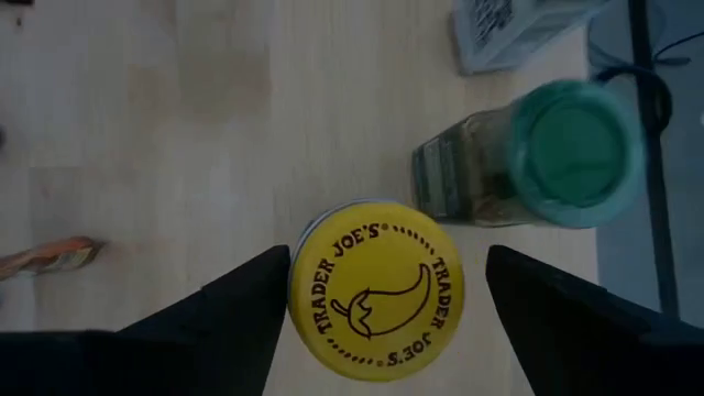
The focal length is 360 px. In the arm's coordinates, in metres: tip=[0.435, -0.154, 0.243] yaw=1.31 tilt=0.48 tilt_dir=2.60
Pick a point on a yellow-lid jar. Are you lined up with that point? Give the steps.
Yellow-lid jar: pixel (376, 288)
Going straight down, the gripper lands at: (390, 260)
Gap right in the image ≈ -0.008 m
Gap up in the image ≈ -0.006 m
Image right, in the arm's axes = (cos(yaw), sin(yaw)) = (cos(1.31), sin(1.31)) = (0.258, 0.966)
Image up, in the arm's axes = (-sin(yaw), cos(yaw)) = (-0.966, 0.258)
Move = gap right × image right + gap up × image up = -0.008 × (0.258, 0.966) + (-0.006) × (-0.966, 0.258) = (0.004, -0.009) m
Target = tip + move = (0.435, -0.154) + (0.004, -0.009) = (0.439, -0.163) m
Distance to move = √(0.004² + (-0.009)²) = 0.010 m
Lined up (within 0.02 m)? 0.010 < 0.02, so yes
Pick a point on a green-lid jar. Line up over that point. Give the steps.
Green-lid jar: pixel (572, 144)
Going straight down, the gripper lands at: (390, 260)
Gap right in the image ≈ 0.054 m
Gap up in the image ≈ 0.035 m
Image right, in the arm's axes = (cos(yaw), sin(yaw)) = (cos(1.31), sin(1.31)) = (0.258, 0.966)
Image up, in the arm's axes = (-sin(yaw), cos(yaw)) = (-0.966, 0.258)
Move = gap right × image right + gap up × image up = 0.054 × (0.258, 0.966) + 0.035 × (-0.966, 0.258) = (-0.020, 0.061) m
Target = tip + move = (0.435, -0.154) + (-0.020, 0.061) = (0.415, -0.093) m
Distance to move = √((-0.020)² + 0.061²) = 0.064 m
Lined up to begin with (within 0.02 m)? 0.064 ≥ 0.02, so no
